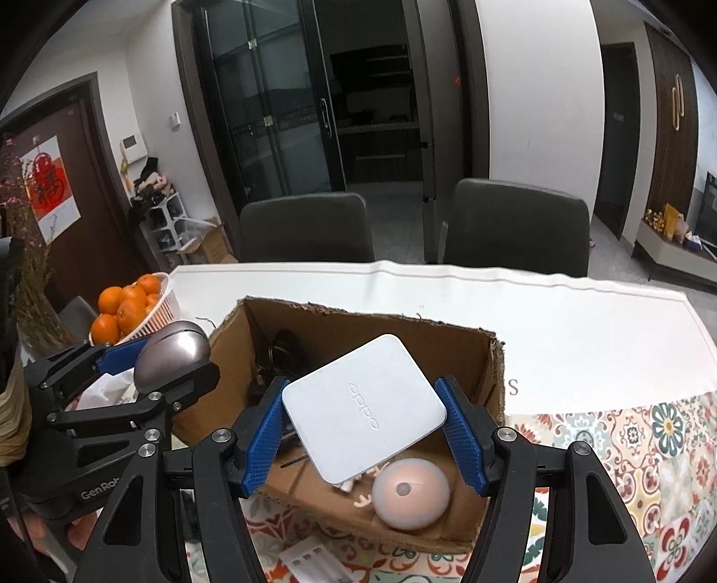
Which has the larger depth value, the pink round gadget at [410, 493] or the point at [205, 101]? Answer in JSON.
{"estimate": "point at [205, 101]"}
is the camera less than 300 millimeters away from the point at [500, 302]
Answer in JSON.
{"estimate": false}
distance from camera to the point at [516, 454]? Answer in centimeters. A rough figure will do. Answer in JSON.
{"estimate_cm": 6}
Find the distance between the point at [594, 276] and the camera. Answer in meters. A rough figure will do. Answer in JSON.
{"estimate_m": 1.46}
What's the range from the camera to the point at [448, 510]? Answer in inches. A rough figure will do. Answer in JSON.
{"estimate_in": 8}
